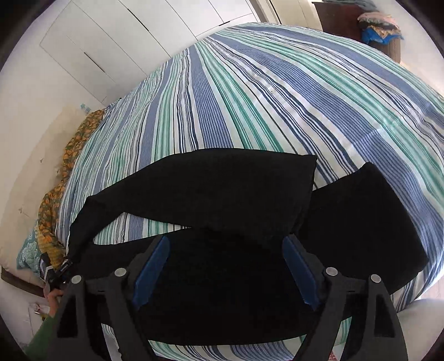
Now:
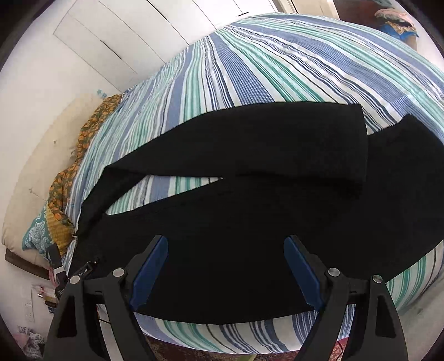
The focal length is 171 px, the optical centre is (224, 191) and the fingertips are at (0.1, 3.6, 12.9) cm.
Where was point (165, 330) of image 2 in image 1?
[156, 348]
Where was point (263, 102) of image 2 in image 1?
[223, 146]
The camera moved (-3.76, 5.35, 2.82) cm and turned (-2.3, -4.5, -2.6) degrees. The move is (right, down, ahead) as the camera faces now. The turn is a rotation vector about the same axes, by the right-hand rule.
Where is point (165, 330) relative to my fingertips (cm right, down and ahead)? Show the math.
Same point in image 1: (156, 348)
Lens distortion: too large to triangulate
Depth ~ 12.8 cm
Right of the camera ~ -6.2 cm
Down from the camera ~ 14.8 cm
Offset = (right, down, depth) - fingertips = (-6.2, 14.8, 12.8) - (0.1, 3.6, 12.9) = (-6.3, 11.2, -0.1) cm
Would closing now pinch that exact spot? no
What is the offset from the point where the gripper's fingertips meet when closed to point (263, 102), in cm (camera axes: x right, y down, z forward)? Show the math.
Same point in image 1: (223, 146)
Lens distortion: too large to triangulate
Depth ~ 22.5 cm
Right of the camera ~ 5.9 cm
Down from the camera ~ -13.3 cm
Offset = (right, down, depth) - fingertips = (5.9, -13.3, 22.5) - (0.1, 3.6, 12.9) = (5.8, -16.9, 9.6) cm
Would closing now pinch that exact spot? no
